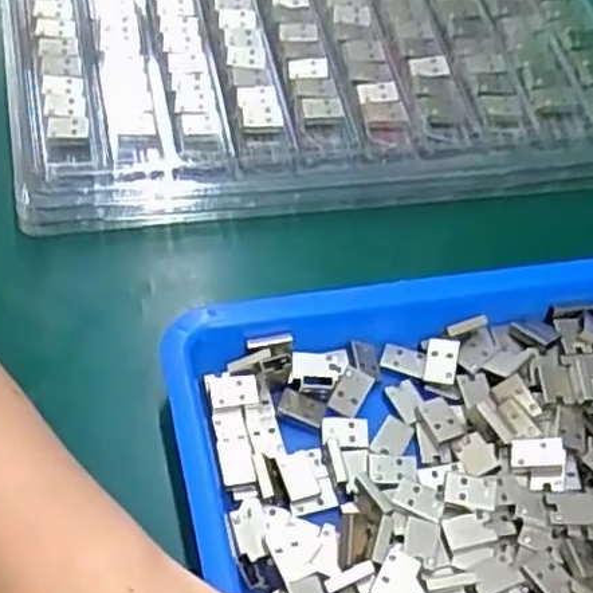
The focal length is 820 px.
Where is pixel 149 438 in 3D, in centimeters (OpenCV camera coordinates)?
(-5.9, 5.7, 32.6)

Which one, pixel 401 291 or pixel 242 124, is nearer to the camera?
pixel 401 291

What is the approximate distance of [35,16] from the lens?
40.1 centimetres

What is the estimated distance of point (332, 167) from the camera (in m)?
0.376

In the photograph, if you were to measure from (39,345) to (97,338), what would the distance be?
0.076 ft

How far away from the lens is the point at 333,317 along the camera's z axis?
32.3cm

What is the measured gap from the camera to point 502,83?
0.415m

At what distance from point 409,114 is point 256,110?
0.227 feet

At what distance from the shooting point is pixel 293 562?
0.875ft

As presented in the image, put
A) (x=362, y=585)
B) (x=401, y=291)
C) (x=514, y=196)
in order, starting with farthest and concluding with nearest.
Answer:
(x=514, y=196) > (x=401, y=291) > (x=362, y=585)

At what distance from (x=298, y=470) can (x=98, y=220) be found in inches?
5.77

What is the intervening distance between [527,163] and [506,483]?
0.168 metres

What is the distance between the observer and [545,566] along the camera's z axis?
0.275 meters

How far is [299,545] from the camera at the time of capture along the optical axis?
0.270 meters

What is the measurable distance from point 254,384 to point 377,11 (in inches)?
8.48

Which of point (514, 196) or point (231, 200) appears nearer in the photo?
point (231, 200)

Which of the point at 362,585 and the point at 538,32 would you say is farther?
the point at 538,32

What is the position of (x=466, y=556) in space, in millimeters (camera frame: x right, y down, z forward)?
(59, 89, 277)

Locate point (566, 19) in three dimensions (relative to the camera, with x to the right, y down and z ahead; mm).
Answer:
(131, -132, 441)

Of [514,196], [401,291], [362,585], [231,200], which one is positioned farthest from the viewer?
[514,196]

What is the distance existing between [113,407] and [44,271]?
0.070m

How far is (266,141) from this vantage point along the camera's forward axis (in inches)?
14.86

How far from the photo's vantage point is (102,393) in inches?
12.69
